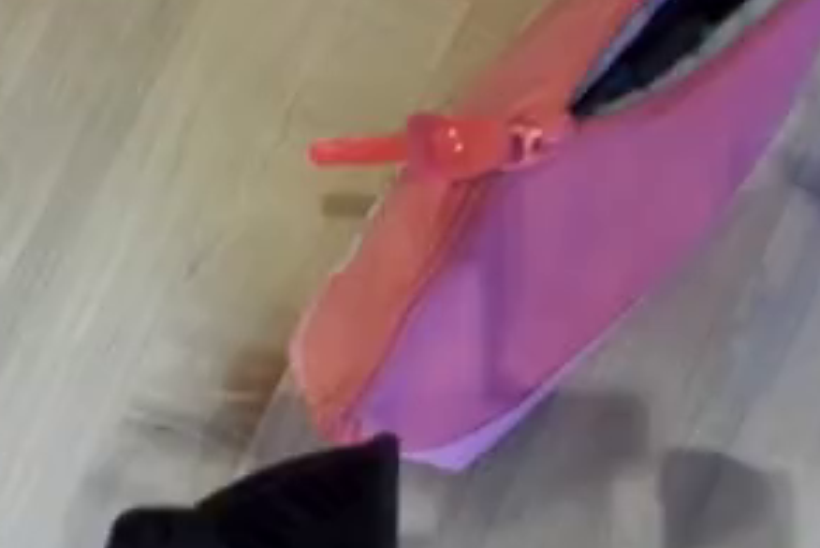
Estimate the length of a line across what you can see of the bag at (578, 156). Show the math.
Real size ≈ 8.6 cm
Endpoints: (490, 67), (679, 260)
Apparent size = sqrt((679 - 490)^2 + (260 - 67)^2) = 270 px
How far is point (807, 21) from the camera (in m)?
0.29
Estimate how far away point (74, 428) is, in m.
0.36
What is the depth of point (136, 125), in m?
0.37
